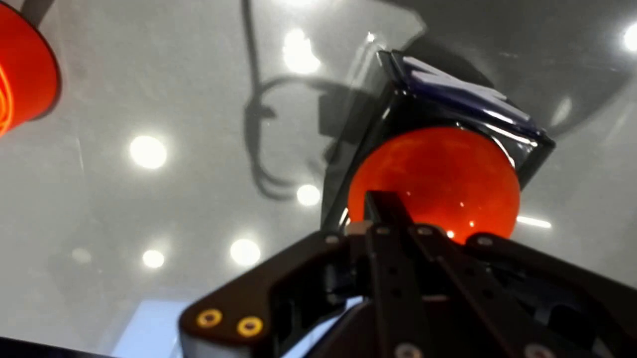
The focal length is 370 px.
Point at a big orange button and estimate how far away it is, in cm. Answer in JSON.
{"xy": [435, 172], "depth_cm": 16.5}
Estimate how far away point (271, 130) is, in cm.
27.9
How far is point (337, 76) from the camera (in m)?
0.25
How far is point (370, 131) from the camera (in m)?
0.20
